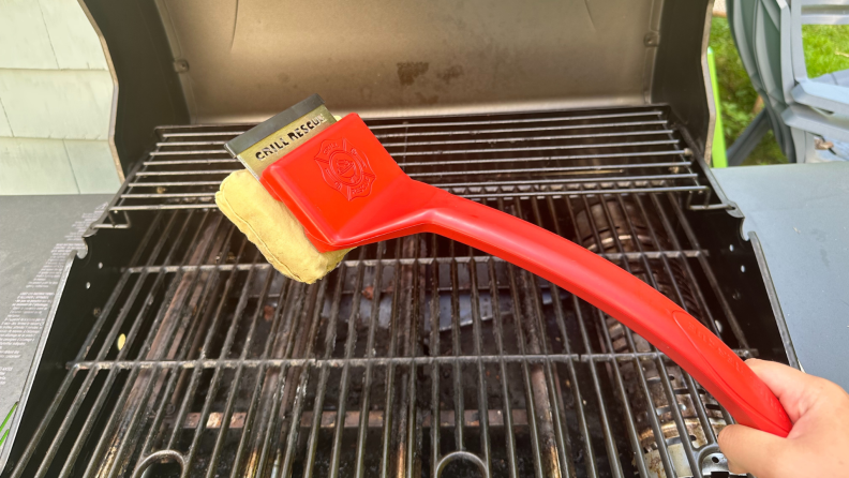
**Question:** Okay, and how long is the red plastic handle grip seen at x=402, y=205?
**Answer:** 15.2 in

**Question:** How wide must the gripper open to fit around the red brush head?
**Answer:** 3.7 in

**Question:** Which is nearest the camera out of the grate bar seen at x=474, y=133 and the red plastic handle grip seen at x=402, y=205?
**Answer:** the red plastic handle grip

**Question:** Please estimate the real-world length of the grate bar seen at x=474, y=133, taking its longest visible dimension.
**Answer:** 20.5 in

